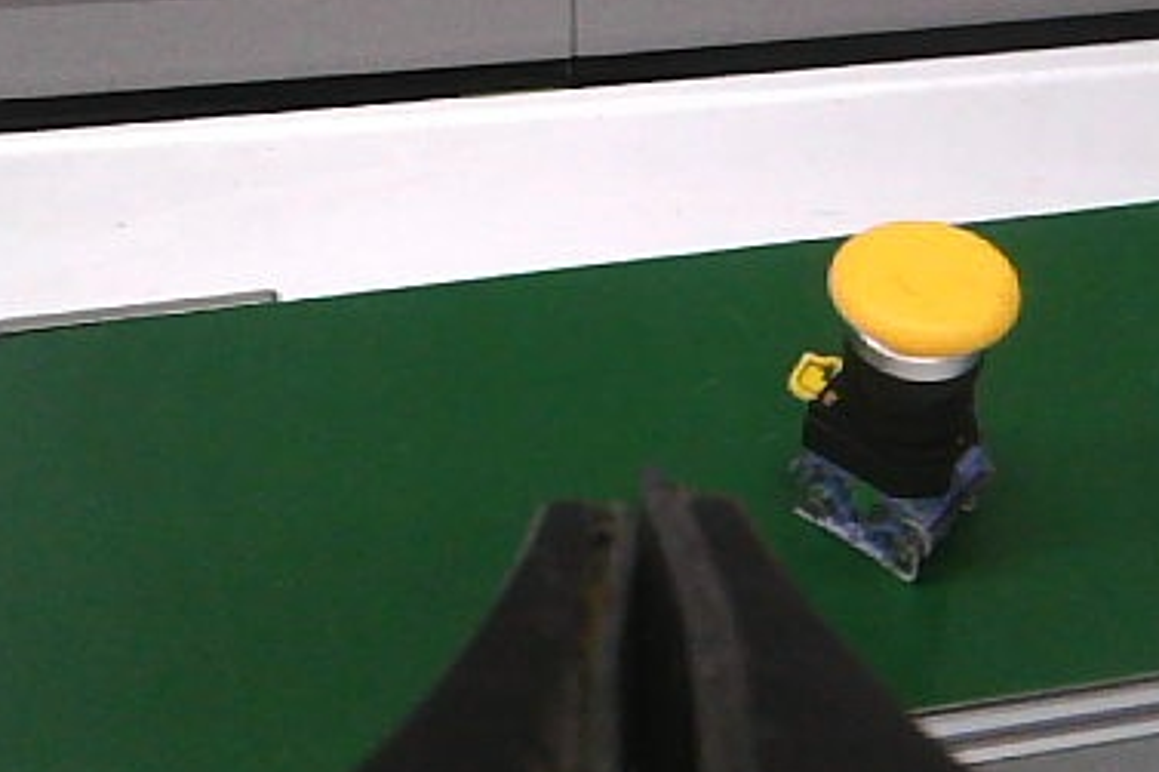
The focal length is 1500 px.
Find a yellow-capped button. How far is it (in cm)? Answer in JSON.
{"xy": [923, 287], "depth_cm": 30.0}
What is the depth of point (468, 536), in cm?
34.9
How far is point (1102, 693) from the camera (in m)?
0.321
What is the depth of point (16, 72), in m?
0.568
